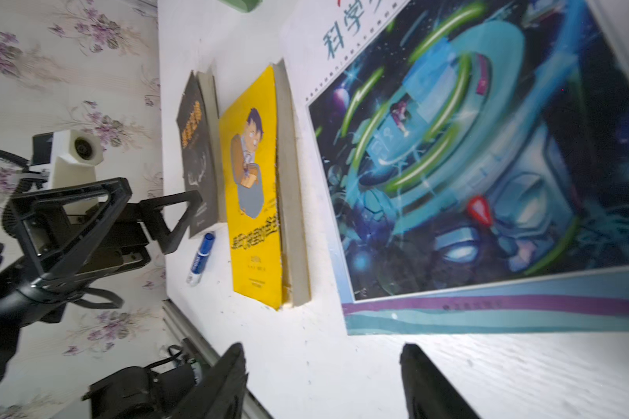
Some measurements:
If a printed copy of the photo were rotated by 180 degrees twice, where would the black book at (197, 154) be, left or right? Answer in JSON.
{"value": "left"}

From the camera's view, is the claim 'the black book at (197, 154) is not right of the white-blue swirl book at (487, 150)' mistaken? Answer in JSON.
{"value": "no"}

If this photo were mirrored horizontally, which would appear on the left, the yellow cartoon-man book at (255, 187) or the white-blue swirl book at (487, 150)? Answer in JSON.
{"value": "the white-blue swirl book"}

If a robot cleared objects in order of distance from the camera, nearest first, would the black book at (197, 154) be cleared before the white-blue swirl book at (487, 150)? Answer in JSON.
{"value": "no"}

